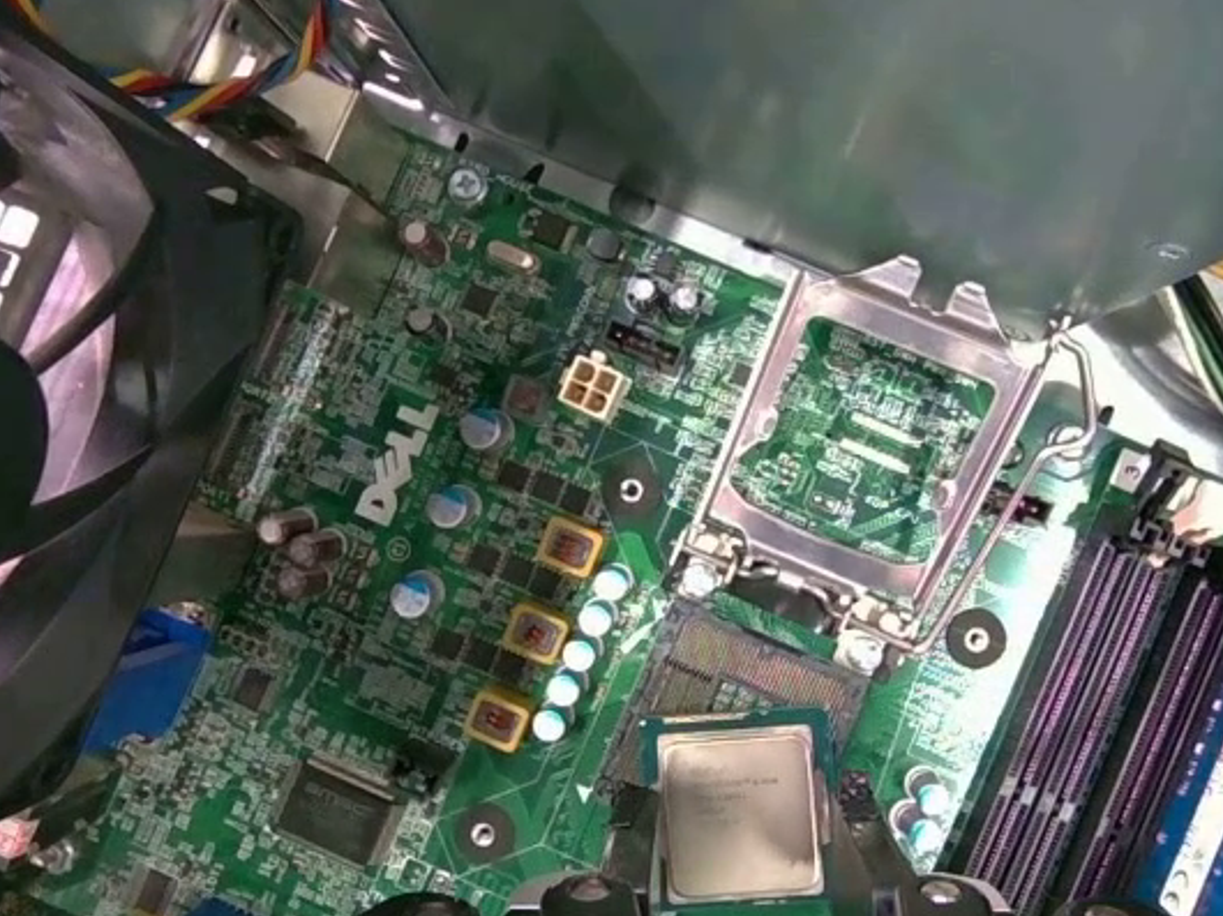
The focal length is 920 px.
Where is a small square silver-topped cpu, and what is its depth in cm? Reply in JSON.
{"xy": [744, 841], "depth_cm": 17.5}
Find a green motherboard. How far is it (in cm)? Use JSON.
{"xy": [342, 686], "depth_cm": 18.5}
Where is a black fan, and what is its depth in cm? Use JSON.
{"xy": [107, 338], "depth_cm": 12.7}
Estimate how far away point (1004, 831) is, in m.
0.18
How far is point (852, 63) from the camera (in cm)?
10.6
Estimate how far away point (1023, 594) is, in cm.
18.4
